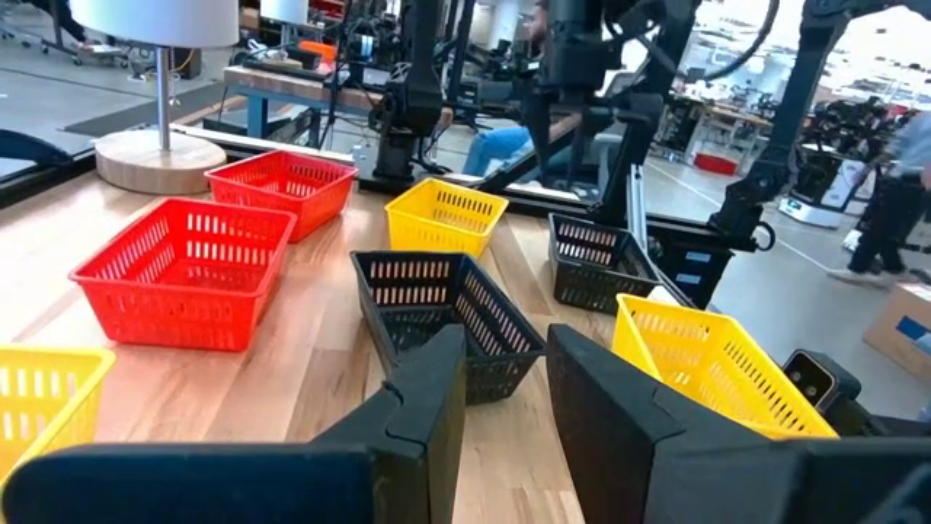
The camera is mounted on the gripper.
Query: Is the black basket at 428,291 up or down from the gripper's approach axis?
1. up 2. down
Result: 2. down
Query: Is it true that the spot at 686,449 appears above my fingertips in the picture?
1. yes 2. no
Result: 2. no
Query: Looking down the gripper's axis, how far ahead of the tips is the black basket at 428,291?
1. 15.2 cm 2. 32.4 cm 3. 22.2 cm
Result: 2. 32.4 cm
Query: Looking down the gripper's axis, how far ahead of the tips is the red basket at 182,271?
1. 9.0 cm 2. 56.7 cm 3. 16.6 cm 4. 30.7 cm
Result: 4. 30.7 cm
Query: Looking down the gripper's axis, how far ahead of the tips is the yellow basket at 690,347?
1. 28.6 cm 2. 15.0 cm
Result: 1. 28.6 cm
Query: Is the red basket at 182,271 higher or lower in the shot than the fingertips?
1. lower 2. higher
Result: 2. higher
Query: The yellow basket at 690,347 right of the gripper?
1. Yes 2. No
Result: 1. Yes
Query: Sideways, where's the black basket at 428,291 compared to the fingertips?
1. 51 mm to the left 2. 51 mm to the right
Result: 1. 51 mm to the left
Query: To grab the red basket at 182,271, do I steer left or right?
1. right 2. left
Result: 2. left
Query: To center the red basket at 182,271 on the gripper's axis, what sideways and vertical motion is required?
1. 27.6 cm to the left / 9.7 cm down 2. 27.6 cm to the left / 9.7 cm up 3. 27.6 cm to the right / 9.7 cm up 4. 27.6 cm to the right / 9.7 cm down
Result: 1. 27.6 cm to the left / 9.7 cm down
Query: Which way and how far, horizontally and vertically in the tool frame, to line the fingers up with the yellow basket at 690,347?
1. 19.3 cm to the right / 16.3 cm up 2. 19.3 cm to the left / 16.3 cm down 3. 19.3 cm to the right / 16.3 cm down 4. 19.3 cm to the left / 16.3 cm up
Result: 3. 19.3 cm to the right / 16.3 cm down
